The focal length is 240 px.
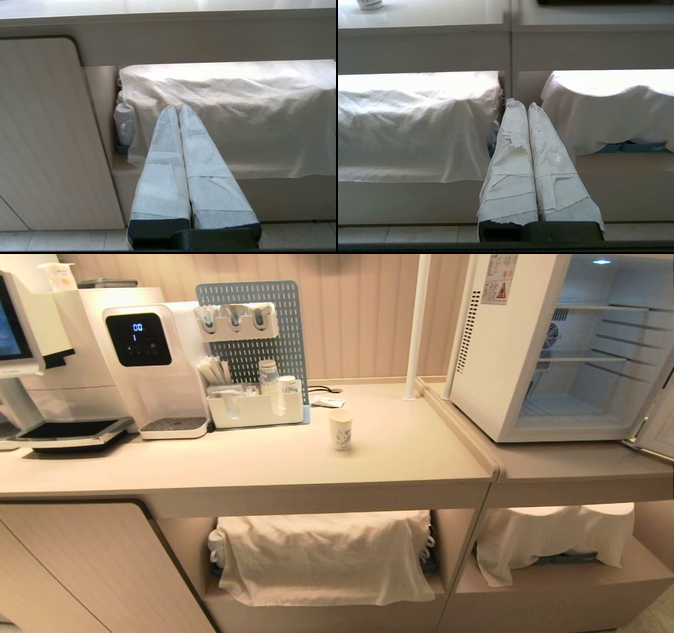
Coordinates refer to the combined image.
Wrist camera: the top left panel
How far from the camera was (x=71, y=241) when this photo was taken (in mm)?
1017

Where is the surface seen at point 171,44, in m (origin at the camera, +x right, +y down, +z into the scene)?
(0.007, -0.165, 0.493)

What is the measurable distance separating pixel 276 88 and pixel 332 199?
0.52 metres

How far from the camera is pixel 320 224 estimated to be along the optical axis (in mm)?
1089

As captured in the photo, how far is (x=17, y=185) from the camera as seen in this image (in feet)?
2.58

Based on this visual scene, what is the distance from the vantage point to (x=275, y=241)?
3.416 feet

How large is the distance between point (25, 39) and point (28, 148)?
334mm

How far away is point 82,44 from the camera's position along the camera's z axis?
48.1cm

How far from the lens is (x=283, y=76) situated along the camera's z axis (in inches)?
31.92

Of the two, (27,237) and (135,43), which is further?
(27,237)

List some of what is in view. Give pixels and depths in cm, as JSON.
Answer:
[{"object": "white cloth", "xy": [253, 112], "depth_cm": 77.0}]

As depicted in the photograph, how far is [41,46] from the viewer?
463mm

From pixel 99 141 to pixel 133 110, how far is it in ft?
0.51

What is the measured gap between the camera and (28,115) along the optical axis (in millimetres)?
582

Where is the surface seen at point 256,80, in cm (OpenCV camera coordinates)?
(29.2, -15.0, 81.3)

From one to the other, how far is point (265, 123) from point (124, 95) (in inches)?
18.06

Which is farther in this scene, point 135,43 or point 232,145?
point 232,145

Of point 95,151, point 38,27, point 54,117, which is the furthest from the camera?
point 95,151
